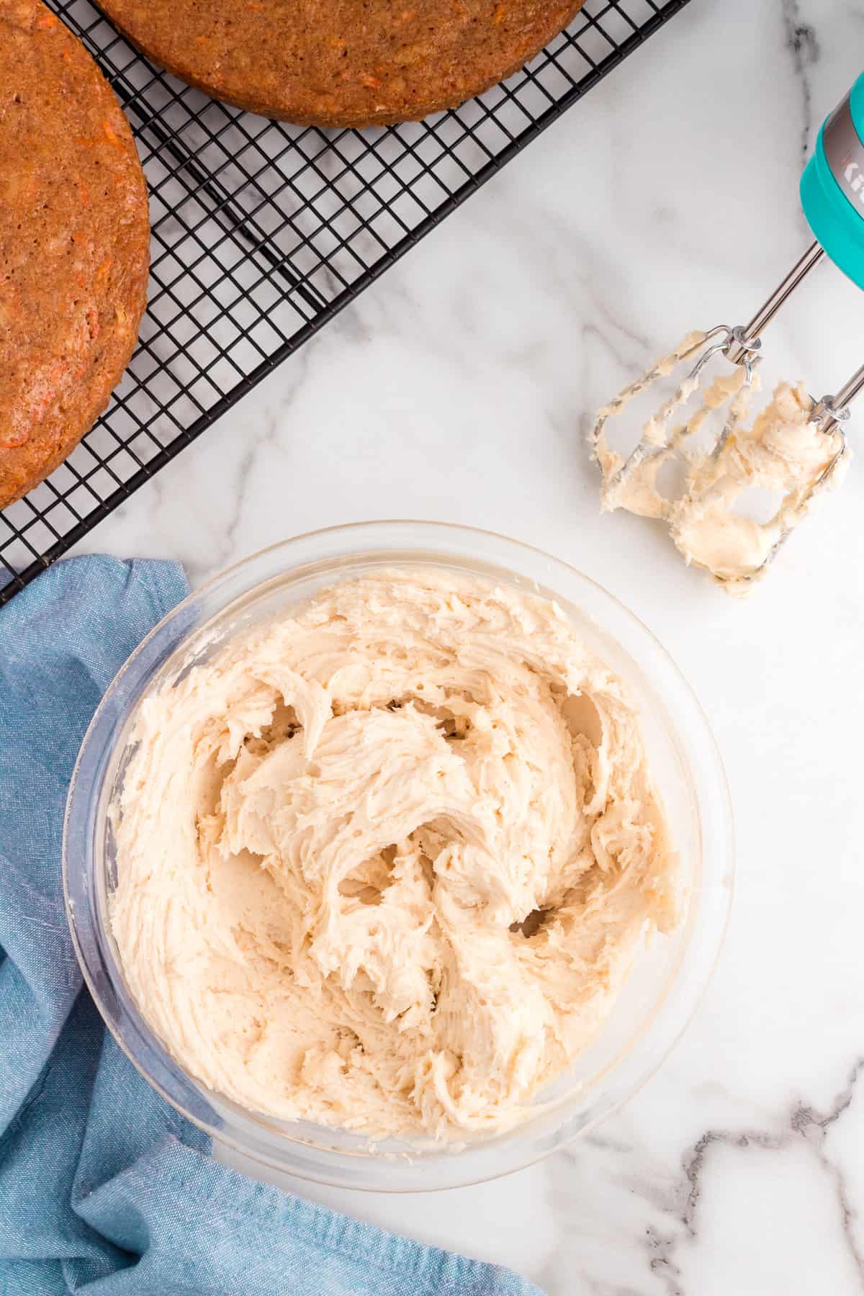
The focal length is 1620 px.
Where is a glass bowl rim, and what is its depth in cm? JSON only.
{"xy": [466, 555], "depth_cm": 62.1}
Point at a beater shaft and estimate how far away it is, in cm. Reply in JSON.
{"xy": [776, 302], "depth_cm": 58.1}
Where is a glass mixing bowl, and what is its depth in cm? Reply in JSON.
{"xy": [654, 967], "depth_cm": 62.2}
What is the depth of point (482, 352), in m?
0.644
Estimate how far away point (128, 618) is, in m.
0.643
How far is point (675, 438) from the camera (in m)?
0.634
